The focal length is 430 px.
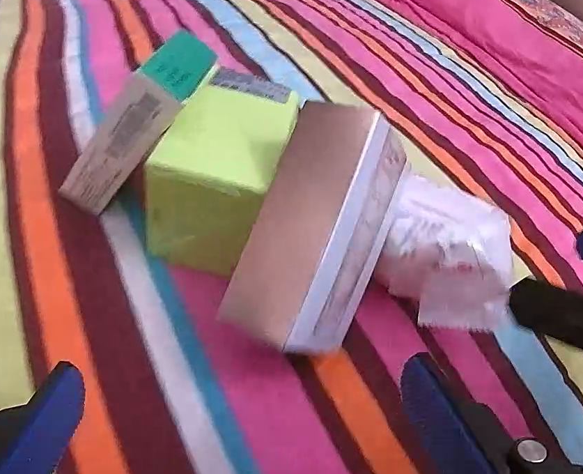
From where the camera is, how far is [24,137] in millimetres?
224

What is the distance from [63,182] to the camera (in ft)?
0.678

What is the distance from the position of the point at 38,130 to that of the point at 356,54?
12.82 inches

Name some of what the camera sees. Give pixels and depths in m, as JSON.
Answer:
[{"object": "crumpled white plastic bag", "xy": [444, 240], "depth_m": 0.167}, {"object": "lime-green box", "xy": [214, 178], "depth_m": 0.155}]

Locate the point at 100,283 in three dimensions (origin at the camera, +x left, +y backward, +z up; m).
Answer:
(0.083, -0.173, -0.020)

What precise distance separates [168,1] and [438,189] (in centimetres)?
41.0

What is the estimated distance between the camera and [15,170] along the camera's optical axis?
205 millimetres

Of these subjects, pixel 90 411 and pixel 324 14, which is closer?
pixel 90 411

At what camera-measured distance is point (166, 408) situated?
5.71 inches

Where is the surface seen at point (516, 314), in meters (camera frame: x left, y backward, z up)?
(-0.079, -0.133, -0.026)

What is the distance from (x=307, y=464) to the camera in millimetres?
143

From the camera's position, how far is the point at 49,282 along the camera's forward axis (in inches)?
6.54

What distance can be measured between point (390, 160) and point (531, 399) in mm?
142

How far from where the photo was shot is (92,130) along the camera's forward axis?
0.241 metres

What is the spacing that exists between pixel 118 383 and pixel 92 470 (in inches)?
1.42

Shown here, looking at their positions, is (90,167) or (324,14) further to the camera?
(324,14)

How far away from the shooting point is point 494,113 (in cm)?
42.0

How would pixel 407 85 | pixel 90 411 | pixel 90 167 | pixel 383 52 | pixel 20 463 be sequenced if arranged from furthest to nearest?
pixel 383 52 → pixel 407 85 → pixel 90 167 → pixel 90 411 → pixel 20 463
